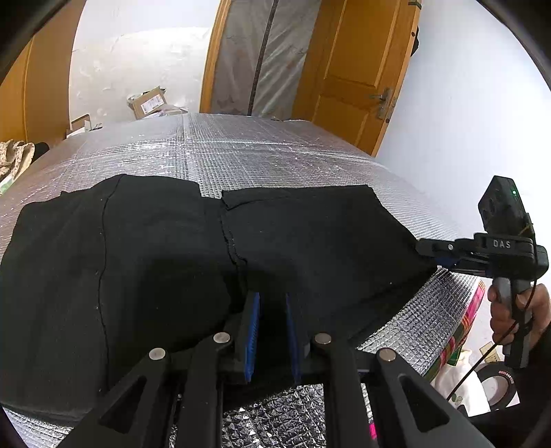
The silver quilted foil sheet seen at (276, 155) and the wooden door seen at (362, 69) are 111.2cm apart.
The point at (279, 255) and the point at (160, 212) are 9.6cm apart.
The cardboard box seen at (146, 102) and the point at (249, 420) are 137.7cm apart.
